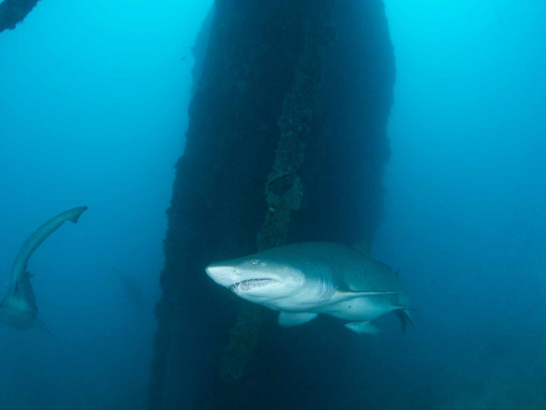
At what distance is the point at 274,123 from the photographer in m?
5.41

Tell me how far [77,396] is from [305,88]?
71.4 feet

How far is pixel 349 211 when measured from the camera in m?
7.24

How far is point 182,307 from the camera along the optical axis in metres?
6.76

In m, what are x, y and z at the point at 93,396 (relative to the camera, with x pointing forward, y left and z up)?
(19.03, 10.26, -10.93)

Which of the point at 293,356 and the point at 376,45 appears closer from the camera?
the point at 293,356

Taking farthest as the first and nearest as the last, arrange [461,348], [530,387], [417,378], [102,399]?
1. [461,348]
2. [102,399]
3. [417,378]
4. [530,387]

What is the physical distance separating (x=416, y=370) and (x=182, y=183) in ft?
50.4

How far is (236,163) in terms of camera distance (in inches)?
223

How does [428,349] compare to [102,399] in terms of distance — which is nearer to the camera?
[102,399]

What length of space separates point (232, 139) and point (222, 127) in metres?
0.38

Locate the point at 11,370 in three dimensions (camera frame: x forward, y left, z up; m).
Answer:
(29.64, 23.14, -14.69)

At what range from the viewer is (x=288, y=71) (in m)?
5.47

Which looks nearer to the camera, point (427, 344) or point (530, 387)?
point (530, 387)

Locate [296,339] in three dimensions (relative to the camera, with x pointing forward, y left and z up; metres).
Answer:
(6.05, -0.42, -2.44)

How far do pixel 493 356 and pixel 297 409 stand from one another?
11.5 m

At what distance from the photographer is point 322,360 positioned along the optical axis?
6.92 m

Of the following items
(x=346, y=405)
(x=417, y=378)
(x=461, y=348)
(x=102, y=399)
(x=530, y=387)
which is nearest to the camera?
(x=530, y=387)

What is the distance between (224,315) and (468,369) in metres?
12.5

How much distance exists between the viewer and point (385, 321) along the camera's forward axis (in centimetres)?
2138

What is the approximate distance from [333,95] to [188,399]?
681 centimetres

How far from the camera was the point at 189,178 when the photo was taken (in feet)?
21.4

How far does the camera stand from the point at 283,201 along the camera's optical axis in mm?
4838
